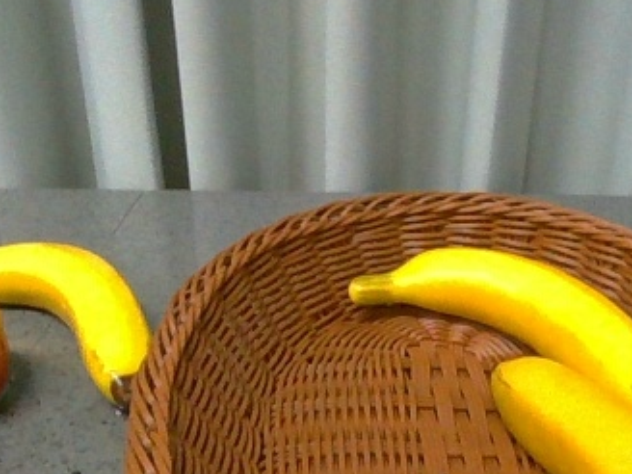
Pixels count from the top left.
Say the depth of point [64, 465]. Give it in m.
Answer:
I'd estimate 0.332 m.
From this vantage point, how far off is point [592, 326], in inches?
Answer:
I'd estimate 13.8 in.
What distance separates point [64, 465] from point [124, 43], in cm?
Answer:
Around 37.5 cm, point to point.
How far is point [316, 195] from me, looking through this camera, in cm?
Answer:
Roughly 64.2 cm.
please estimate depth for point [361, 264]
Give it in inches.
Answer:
I'd estimate 16.9 in.
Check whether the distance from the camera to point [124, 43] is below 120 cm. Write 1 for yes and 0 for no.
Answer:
1
